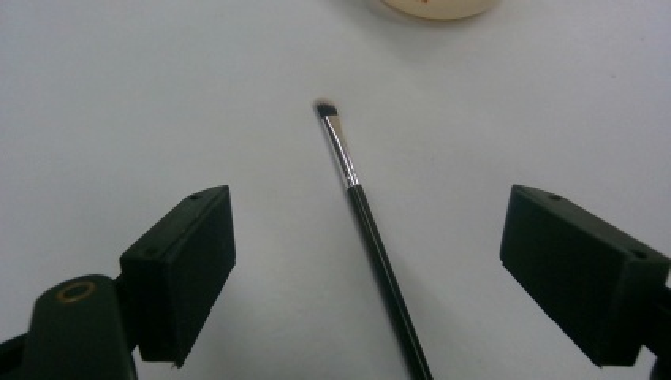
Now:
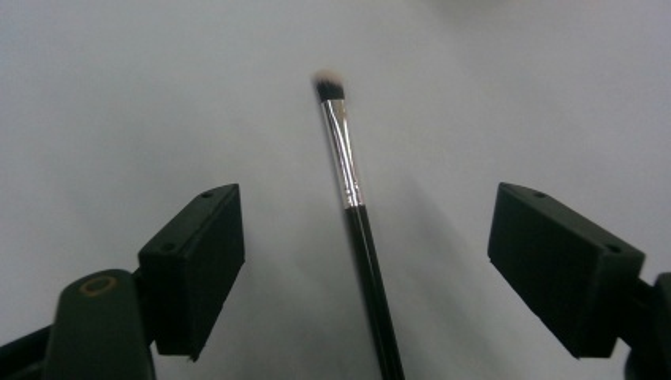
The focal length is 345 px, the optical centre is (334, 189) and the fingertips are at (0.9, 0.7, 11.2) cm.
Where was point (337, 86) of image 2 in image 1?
[332, 106]
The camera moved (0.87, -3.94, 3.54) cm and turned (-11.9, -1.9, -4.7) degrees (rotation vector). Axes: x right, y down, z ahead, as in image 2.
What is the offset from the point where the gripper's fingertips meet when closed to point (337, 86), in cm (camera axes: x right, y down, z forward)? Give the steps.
In image 1: (332, 106)
Lens distortion: small
Without the rotation = (332, 106) rotated by (11.9, 1.9, 4.7) degrees = (354, 26)
Disparity in y = 26 − 86 = -60 px
Pixels from centre = 26 − 189 = -163 px
Depth = (focal length × move down − pixels from centre × move ahead) / disparity = (345 × (-3.94) − (-163) × 3.54) / (-60) = (-1359.3 − (-577.02)) / (-60) = -782.28 / (-60) = 13.0 cm
Right of the camera = (x − centre x) × depth / focal length = (337 − 334) × 13.0 / 345 = 0.1 cm
Down from the camera = (y − centre y) × depth / focal length = (86 − 189) × 13.0 / 345 = -3.9 cm
From the fingertips = (right, down, depth) − fingertips = (0.1, -3.9, 13.0) − (0.9, 0.7, 11.2) = (-0.8, -4.6, 1.8) cm
Between the fingers? no
